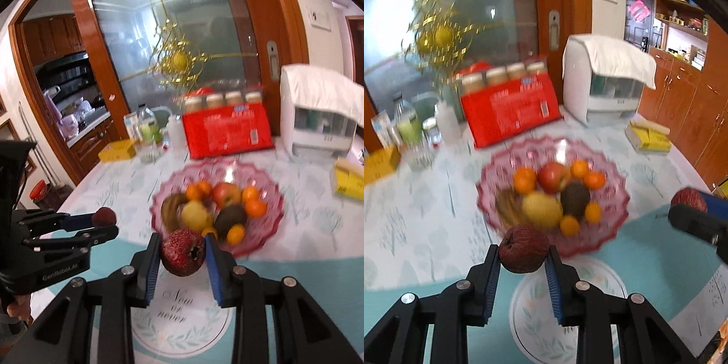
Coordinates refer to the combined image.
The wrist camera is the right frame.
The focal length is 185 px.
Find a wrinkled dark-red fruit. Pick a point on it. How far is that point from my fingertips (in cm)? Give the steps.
Where the fingertips would meet: pixel (519, 252), depth: about 13.1 cm
Wrinkled dark-red fruit: pixel (523, 253), depth: about 10.2 cm
Ahead = object depth - fingertip depth = 10.2 - 13.1 = -2.9 cm
Right of the fingertips: about 0.3 cm
Down from the fingertips: about -0.7 cm
Straight-line distance = sqrt(ahead^2 + right^2 + down^2) = sqrt((-2.9)^2 + 0.3^2 + (-0.7)^2) = 3.0 cm
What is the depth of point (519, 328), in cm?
24.3
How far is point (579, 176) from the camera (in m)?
0.349
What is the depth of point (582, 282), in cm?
7.9
